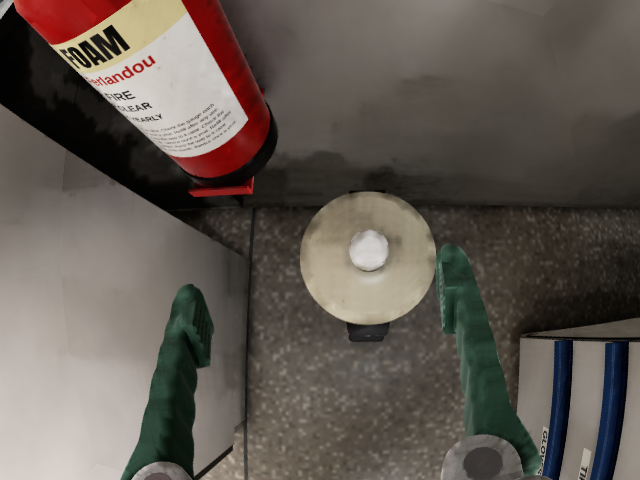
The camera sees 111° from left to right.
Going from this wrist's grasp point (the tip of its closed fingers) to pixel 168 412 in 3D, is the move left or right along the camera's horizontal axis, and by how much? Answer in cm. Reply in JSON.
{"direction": "left", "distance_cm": 4.8}

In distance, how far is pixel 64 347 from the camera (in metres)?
0.297

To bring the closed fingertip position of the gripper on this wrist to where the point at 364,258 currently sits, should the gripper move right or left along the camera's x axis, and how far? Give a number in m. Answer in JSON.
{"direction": "right", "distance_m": 0.067}

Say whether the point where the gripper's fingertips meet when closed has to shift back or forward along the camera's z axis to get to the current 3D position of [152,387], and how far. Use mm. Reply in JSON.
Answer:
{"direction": "back", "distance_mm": 75}

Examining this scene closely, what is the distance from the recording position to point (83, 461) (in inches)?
11.03

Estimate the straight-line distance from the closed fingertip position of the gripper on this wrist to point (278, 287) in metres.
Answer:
0.804

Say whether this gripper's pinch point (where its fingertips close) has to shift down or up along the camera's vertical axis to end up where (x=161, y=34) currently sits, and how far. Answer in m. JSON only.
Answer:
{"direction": "up", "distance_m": 0.181}

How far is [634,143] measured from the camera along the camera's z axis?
481mm

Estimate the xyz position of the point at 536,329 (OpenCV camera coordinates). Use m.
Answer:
(0.653, 0.270, 0.825)

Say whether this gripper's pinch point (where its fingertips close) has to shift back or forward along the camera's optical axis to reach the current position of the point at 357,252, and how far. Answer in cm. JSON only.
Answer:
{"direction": "forward", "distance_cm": 32.4}

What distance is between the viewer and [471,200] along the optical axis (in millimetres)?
909

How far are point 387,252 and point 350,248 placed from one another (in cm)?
5.7

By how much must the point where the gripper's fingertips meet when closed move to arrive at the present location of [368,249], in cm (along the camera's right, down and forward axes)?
(7.4, -1.3, 32.2)

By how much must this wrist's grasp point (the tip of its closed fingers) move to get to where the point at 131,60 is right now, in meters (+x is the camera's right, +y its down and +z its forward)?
(-0.143, -0.164, 0.023)

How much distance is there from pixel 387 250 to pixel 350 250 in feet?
0.187

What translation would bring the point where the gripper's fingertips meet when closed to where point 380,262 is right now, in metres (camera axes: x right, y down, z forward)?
(0.092, 0.006, 0.320)

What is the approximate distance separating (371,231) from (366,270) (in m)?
0.064

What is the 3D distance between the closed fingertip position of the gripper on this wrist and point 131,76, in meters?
0.222

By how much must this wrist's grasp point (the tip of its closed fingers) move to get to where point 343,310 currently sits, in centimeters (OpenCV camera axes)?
(4.1, 9.3, 38.4)

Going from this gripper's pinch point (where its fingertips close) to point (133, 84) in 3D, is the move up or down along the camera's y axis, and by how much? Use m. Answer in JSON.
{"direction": "up", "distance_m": 0.155}
